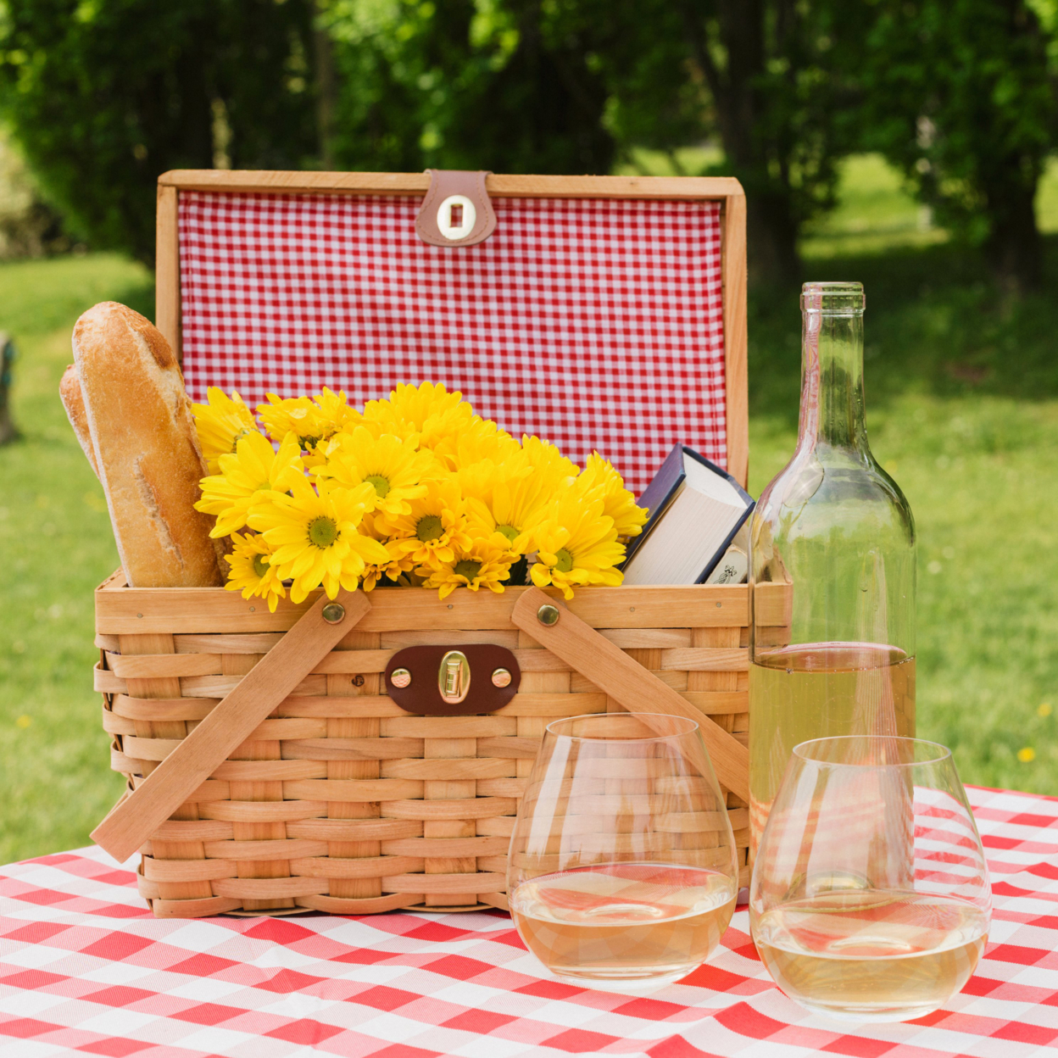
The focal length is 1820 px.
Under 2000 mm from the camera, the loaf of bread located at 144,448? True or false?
True
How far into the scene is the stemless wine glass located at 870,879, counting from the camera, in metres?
Close to 0.750 m.
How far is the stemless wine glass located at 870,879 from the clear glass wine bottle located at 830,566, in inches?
Estimated: 8.1 in.
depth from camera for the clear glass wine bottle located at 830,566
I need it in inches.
Roughly 35.9 in from the viewpoint.
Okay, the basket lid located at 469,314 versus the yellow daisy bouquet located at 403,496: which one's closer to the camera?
The yellow daisy bouquet is nearer the lens.
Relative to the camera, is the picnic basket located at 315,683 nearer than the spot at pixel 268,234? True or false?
True
